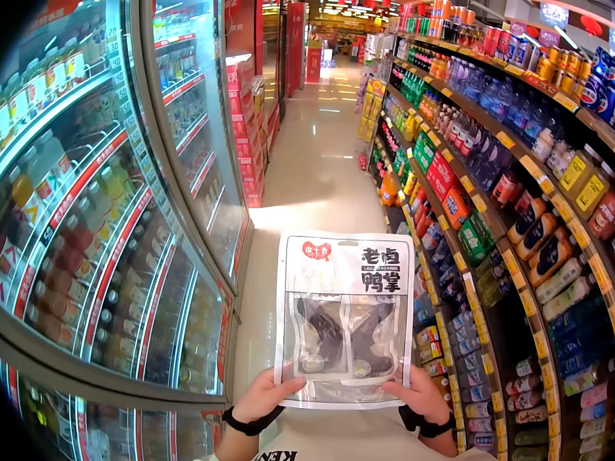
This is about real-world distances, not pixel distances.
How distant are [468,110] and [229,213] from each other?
1610mm

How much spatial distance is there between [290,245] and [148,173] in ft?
1.85

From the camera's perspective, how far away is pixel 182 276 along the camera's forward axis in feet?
3.44

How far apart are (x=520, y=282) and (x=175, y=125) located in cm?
147.4

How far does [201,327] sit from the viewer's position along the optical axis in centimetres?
117.6

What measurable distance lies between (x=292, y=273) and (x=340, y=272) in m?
0.07

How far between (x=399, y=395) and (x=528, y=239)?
647 millimetres

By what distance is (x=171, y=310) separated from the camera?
0.90 m

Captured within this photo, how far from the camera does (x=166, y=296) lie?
2.814 ft

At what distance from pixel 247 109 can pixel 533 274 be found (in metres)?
1.79

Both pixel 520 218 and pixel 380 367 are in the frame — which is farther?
pixel 520 218

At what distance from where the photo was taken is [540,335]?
36.8cm

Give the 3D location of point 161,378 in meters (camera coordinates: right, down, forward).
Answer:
(-0.644, 0.630, 0.721)

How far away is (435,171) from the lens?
1.12 meters

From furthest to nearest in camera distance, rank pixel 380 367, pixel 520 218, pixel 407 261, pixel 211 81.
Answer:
pixel 211 81
pixel 520 218
pixel 407 261
pixel 380 367

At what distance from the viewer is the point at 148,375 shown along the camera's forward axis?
60.1 cm

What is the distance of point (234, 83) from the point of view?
3.996 feet

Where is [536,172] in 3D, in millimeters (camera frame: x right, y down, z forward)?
(656, -166, 420)

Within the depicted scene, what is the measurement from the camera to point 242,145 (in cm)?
160.0

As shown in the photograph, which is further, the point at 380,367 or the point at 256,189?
the point at 256,189

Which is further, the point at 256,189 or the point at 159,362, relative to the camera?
the point at 256,189

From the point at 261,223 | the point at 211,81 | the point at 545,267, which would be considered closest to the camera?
the point at 545,267

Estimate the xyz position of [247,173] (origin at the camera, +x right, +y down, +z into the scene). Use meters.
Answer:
(-0.485, -0.453, 1.816)
